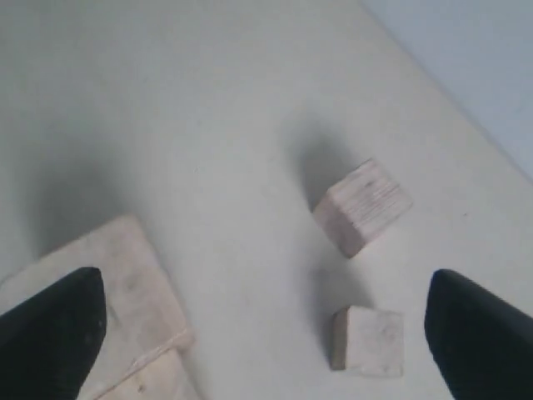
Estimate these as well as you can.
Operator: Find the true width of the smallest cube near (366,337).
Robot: It's about 5.4 centimeters across.
